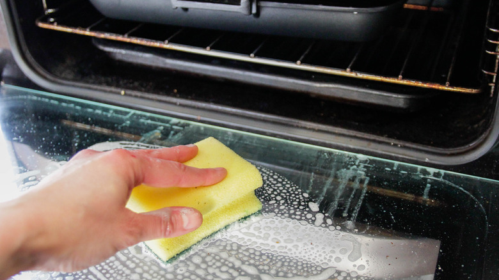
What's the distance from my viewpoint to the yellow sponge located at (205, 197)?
60.0 cm
